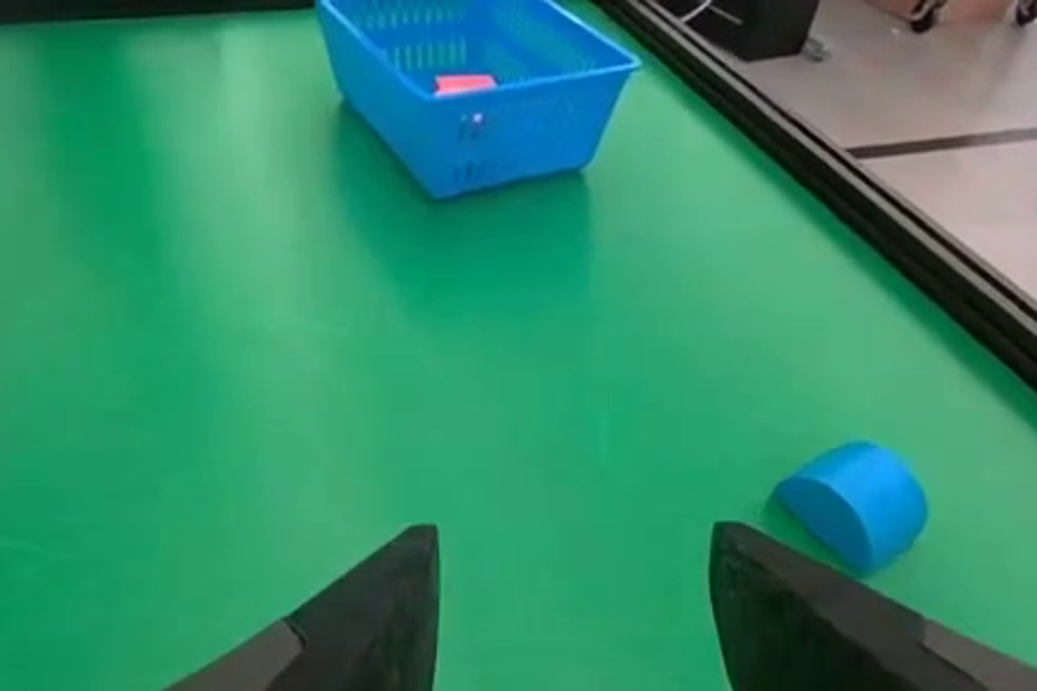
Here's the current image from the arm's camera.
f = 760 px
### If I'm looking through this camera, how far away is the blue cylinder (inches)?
8.9

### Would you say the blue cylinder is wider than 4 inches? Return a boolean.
False

